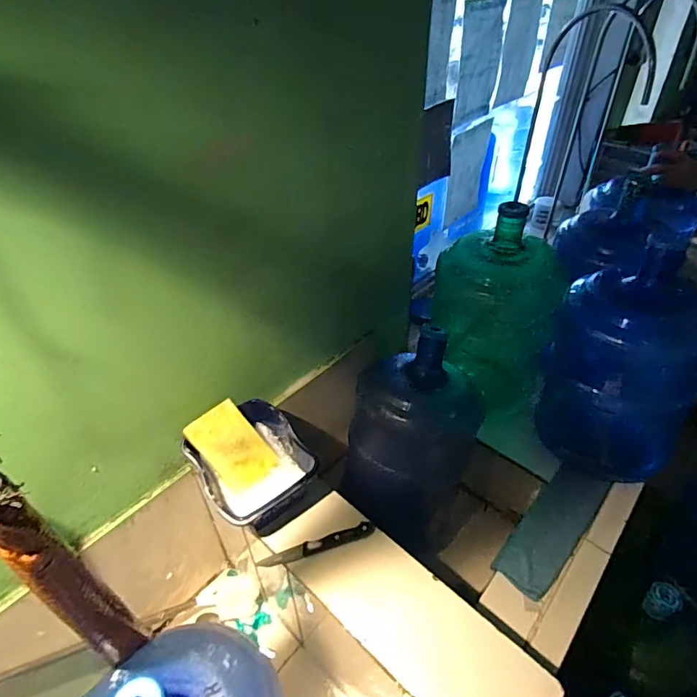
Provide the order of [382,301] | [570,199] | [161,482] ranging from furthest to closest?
[570,199]
[382,301]
[161,482]

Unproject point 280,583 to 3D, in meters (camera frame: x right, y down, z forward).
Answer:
(-0.147, 0.499, 0.984)

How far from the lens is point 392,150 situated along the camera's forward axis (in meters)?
0.900

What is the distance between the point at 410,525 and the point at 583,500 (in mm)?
353

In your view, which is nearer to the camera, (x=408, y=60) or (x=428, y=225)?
(x=408, y=60)

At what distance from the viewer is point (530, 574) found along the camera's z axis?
0.816 metres

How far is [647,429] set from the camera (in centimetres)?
88.5

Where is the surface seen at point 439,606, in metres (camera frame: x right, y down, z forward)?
(0.125, 0.357, 0.643)

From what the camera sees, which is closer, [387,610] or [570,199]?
[387,610]

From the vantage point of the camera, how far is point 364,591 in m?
0.644

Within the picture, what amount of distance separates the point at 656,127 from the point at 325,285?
1643mm

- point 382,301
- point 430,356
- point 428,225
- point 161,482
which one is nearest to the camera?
point 161,482

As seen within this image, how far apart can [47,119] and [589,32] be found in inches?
72.01

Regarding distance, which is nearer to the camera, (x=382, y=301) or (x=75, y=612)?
(x=75, y=612)

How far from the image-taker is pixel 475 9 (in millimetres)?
1104

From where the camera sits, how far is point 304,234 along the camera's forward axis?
2.703 ft

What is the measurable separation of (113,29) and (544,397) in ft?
3.186

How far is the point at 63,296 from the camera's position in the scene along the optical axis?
1.920 feet

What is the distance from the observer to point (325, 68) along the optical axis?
726 mm

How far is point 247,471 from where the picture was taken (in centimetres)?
75.3

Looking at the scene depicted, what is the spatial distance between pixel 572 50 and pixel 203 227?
1672 mm

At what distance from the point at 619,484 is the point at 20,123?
1.128 meters

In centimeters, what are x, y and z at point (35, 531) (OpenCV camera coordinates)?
(-23.9, 13.8, 34.7)
